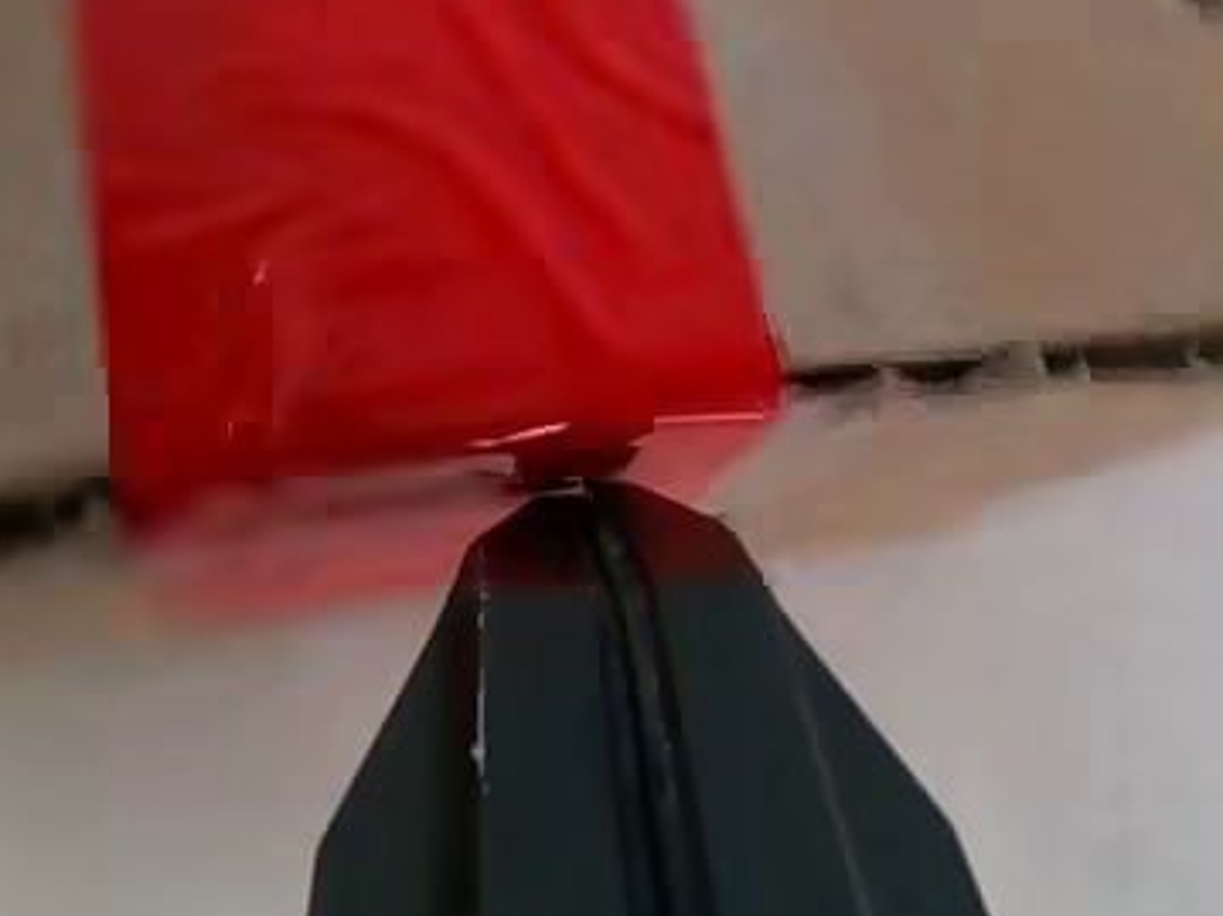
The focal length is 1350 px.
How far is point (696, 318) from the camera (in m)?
0.09
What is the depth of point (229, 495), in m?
0.08
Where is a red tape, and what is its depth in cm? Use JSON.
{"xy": [393, 117], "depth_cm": 8.8}
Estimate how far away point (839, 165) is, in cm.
9.7
